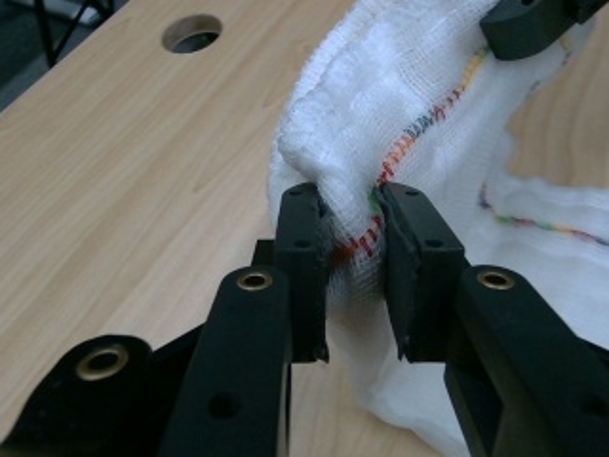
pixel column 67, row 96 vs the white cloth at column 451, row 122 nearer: the white cloth at column 451, row 122
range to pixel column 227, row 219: 23.5 centimeters
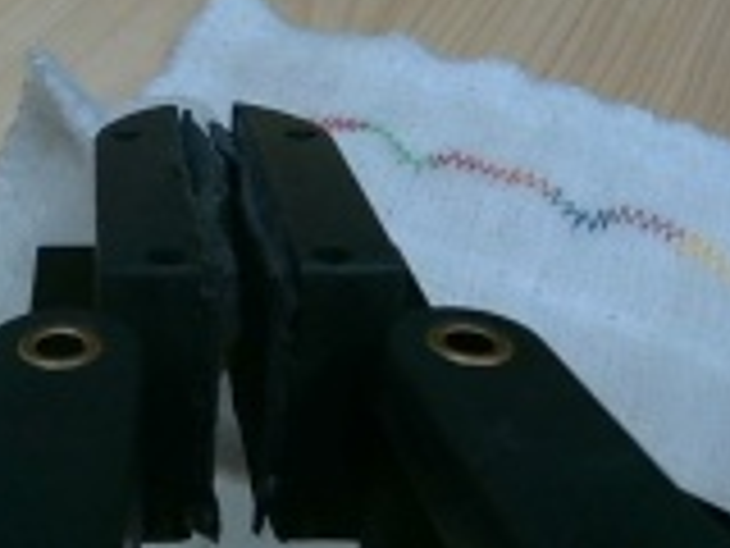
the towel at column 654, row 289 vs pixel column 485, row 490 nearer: pixel column 485, row 490
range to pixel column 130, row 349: 7.2 centimeters
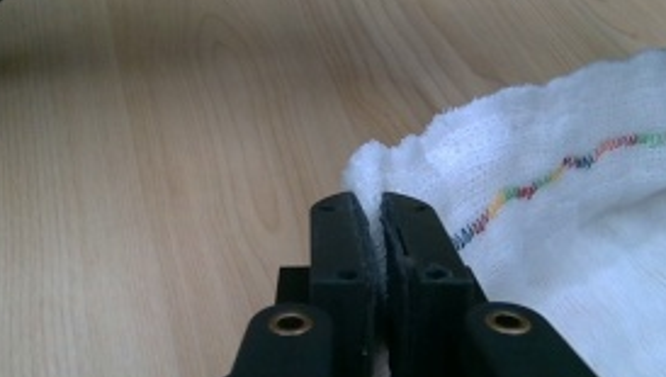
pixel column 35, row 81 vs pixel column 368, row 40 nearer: pixel column 35, row 81
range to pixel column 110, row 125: 21.7 centimeters
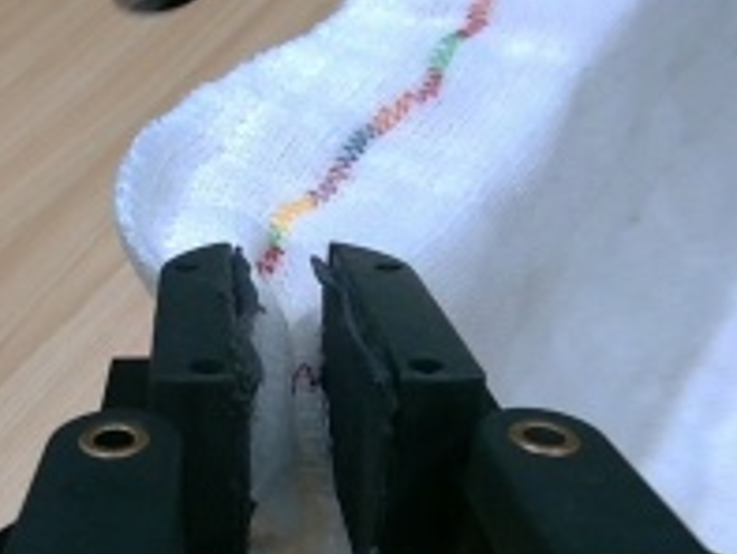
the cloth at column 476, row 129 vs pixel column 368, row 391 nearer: pixel column 368, row 391
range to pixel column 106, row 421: 7.5 centimeters
